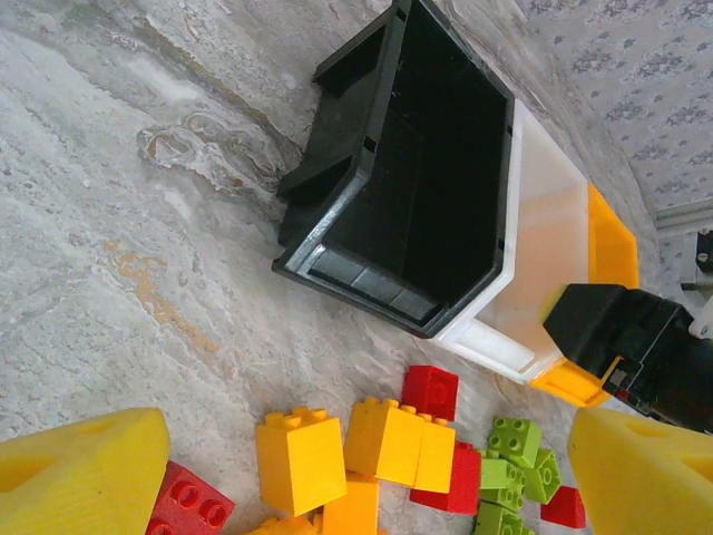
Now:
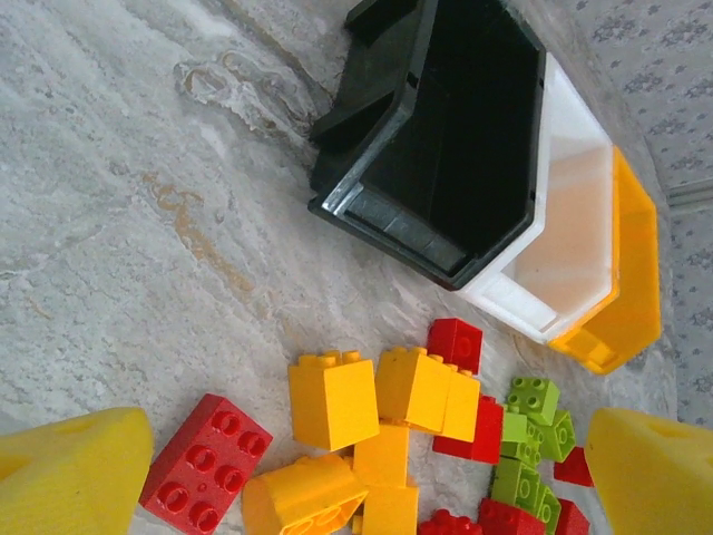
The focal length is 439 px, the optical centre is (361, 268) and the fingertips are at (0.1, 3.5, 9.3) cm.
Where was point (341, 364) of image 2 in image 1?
[306, 424]
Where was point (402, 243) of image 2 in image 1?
[370, 296]
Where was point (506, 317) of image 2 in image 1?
[482, 360]
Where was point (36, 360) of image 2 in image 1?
out of view
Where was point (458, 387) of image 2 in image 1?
[431, 437]
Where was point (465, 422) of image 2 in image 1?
[439, 474]
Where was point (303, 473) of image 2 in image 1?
out of view
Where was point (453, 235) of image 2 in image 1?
[423, 286]
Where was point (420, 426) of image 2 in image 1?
[391, 481]
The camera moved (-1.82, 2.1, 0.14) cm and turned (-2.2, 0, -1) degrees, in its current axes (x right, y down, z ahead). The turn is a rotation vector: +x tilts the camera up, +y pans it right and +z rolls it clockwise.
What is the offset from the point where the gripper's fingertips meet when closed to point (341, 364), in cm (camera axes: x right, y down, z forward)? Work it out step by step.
Match in image 1: (306, 424)
Lens distortion: small
With the camera's turn undone = (306, 424) rotated by (2.2, 0, 1) degrees = (304, 404)
Parallax in y = 404 − 364 = 40 px
Pixels from centre = 404 − 268 = 136 px
Depth = (focal length × move down − pixels from centre × move ahead) / parallax = (439 × 2.1 − 136 × 0.14) / 40 = (921.9 − 19.04) / 40 = 902.86 / 40 = 22.6 cm
Right of the camera = (x − centre x) × depth / focal length = (341 − 361) × 22.6 / 439 = -1.0 cm
Down from the camera = (y − centre y) × depth / focal length = (364 − 268) × 22.6 / 439 = 4.9 cm
From the fingertips = (right, down, depth) − fingertips = (-1.0, 4.9, 22.6) − (0.1, 3.5, 9.3) = (-1.1, 1.4, 13.3) cm
Is that point where the fingertips would close? no
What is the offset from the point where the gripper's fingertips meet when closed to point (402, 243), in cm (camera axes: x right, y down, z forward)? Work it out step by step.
Match in image 1: (370, 296)
Lens distortion: small
With the camera's turn undone = (370, 296) rotated by (2.2, 0, 1) degrees = (370, 279)
Parallax in y = 279 − 243 = 36 px
Pixels from centre = 279 − 268 = 11 px
Depth = (focal length × move down − pixels from centre × move ahead) / parallax = (439 × 2.1 − 11 × 0.14) / 36 = (921.9 − 1.54) / 36 = 920.36 / 36 = 25.6 cm
Right of the camera = (x − centre x) × depth / focal length = (402 − 361) × 25.6 / 439 = 2.4 cm
Down from the camera = (y − centre y) × depth / focal length = (243 − 268) × 25.6 / 439 = -1.5 cm
From the fingertips = (right, down, depth) − fingertips = (2.4, -1.5, 25.6) − (0.1, 3.5, 9.3) = (2.3, -5.0, 16.3) cm
Is that point where the fingertips would close? no
